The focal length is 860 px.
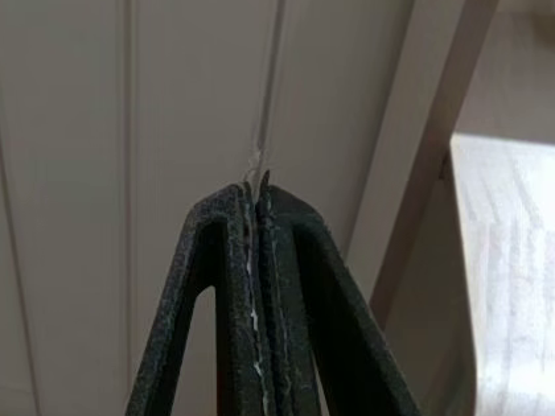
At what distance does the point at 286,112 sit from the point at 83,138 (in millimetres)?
184

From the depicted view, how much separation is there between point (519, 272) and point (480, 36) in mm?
131

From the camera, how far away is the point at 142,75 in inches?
28.46

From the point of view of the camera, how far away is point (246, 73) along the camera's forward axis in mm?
719

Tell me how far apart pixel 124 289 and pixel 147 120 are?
0.237m

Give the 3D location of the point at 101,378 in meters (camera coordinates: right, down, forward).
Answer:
(-0.221, 0.212, 1.040)

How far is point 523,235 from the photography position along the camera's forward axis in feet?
1.672

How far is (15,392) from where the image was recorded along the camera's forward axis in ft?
3.524

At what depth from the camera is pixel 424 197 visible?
61.2cm

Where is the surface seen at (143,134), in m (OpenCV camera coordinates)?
(-0.123, -0.066, 0.767)

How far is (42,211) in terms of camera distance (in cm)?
83.7

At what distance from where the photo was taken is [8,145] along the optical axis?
2.557ft

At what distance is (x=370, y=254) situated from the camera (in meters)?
0.717

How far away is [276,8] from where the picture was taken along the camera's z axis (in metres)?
0.678

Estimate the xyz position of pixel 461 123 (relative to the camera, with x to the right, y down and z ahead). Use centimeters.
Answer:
(11.6, -5.4, 57.6)
